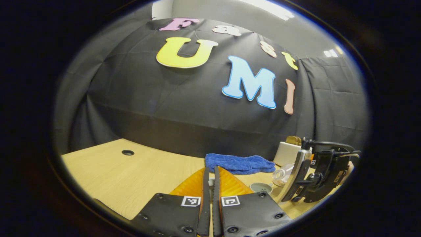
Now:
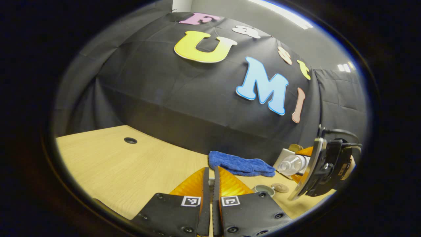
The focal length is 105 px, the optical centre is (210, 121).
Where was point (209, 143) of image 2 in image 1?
[205, 145]
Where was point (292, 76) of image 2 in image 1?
[278, 69]
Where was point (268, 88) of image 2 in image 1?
[255, 84]
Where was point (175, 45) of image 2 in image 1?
[157, 54]
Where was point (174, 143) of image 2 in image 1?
[171, 150]
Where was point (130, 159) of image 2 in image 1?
[129, 170]
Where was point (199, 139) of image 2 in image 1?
[194, 143]
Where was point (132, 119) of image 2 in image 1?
[127, 132]
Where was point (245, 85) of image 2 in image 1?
[231, 85]
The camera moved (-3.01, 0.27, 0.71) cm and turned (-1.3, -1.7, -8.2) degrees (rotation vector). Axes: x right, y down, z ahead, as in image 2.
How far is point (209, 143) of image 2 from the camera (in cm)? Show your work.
Same point in image 1: (205, 145)
Lens distortion: too large to triangulate
Depth ≈ 51.7 cm
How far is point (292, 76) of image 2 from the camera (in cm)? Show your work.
Same point in image 1: (278, 69)
Lens distortion: too large to triangulate
Depth ≈ 58.1 cm
